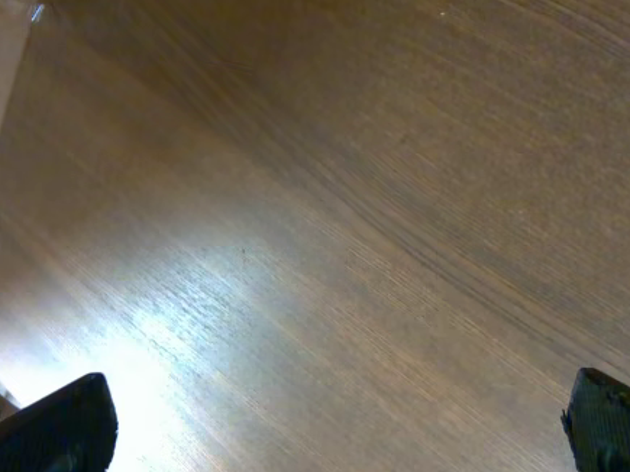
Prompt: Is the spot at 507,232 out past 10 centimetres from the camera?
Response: Yes

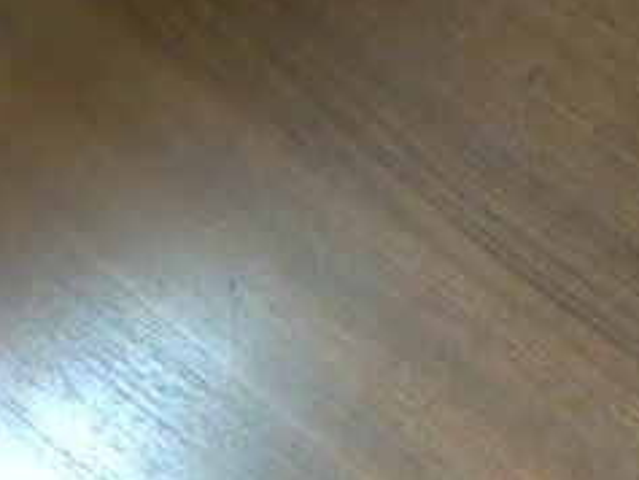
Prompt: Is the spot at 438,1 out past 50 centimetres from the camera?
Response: No

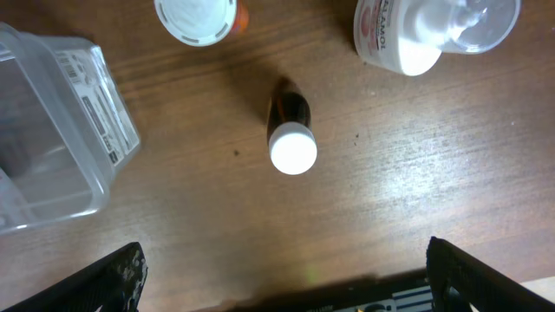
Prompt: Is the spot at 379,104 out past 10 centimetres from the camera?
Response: Yes

